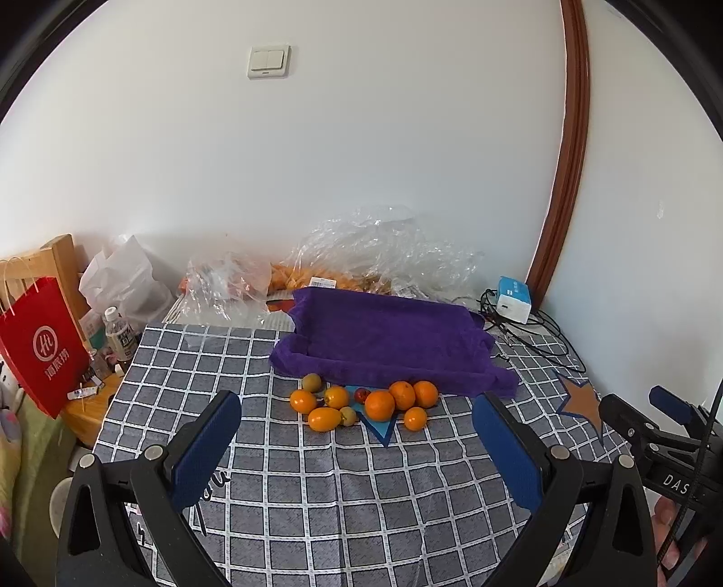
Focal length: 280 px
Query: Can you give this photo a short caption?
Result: Assorted fruit on a checked tablecloth
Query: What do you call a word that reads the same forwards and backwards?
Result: A word that reads the same both ways is called a palindrome.
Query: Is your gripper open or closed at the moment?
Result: My gripper is open.
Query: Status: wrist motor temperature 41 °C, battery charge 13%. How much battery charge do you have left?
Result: My battery charge is at 13%.
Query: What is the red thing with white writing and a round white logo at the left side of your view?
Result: It's a red shopping bag.
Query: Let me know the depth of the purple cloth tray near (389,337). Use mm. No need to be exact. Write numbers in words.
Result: four hundred ninety-five millimetres
